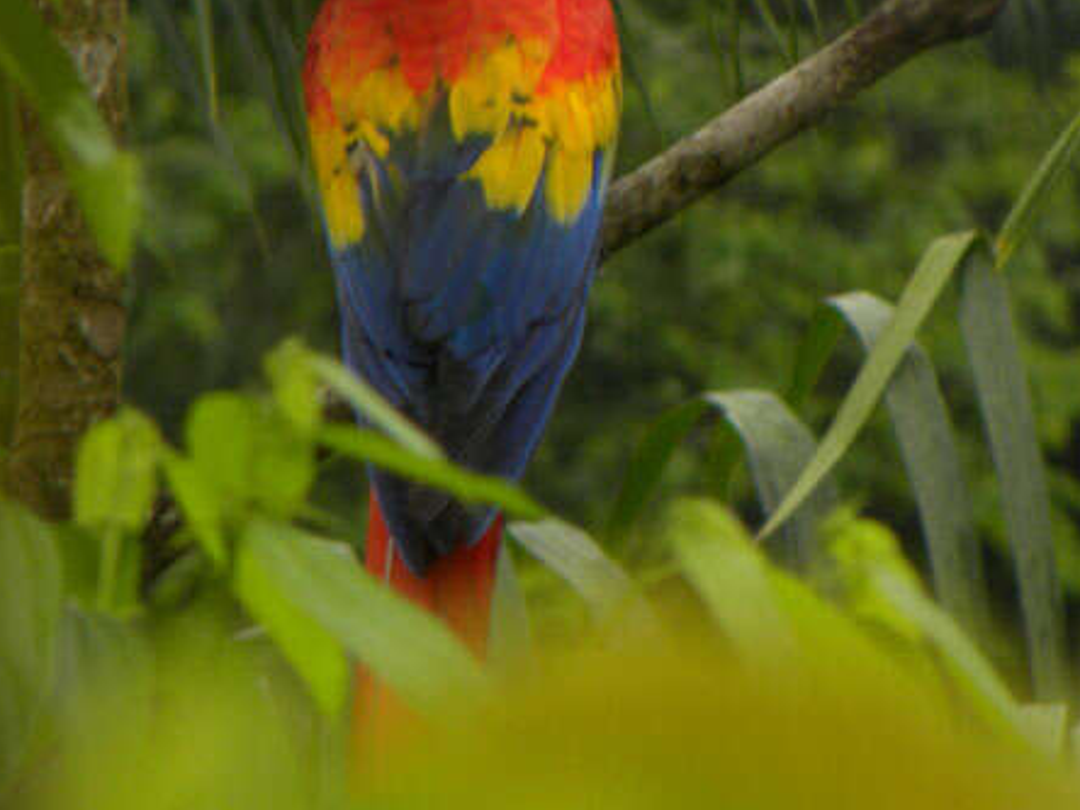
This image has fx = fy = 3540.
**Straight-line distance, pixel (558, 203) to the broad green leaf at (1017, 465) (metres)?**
0.74 meters

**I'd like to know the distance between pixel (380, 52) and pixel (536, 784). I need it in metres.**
1.67 meters

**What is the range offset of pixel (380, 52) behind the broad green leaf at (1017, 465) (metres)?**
0.72 meters

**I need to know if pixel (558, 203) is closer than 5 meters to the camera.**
Yes

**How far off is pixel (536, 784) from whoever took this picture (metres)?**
1.15 meters

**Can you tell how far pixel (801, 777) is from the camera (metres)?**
1.14 meters

